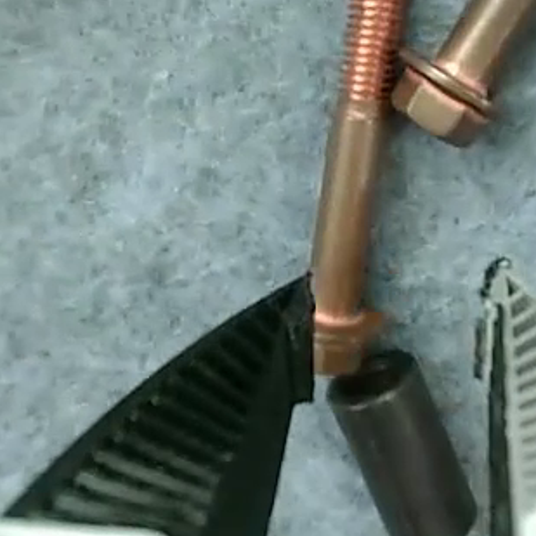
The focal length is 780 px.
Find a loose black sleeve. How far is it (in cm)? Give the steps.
Position in the image: (401, 469)
Opposite edges: (361, 472), (447, 434)
Size in pixels = √((447 - 361)² + (472 - 434)²) = 94 px
Real size ≈ 1.7 cm
Distance from the camera = focal length × real size / size in pixels = 780 × 1.7 / 94 = 14.1 cm
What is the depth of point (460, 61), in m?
0.121
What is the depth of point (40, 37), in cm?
13.9
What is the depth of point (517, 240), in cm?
14.1
